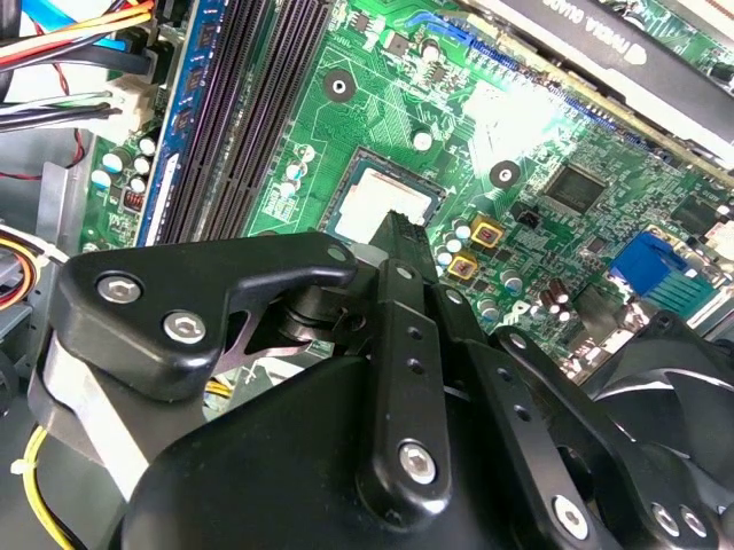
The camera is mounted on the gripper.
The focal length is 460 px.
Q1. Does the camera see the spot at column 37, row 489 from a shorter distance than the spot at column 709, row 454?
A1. No

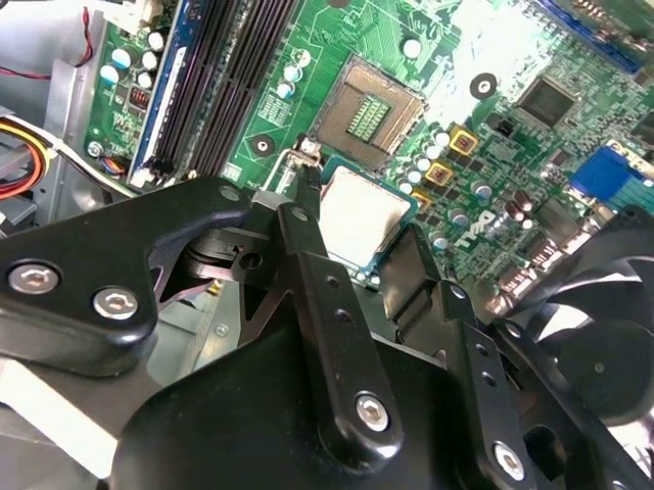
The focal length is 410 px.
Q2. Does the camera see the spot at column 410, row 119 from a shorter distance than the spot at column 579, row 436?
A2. No

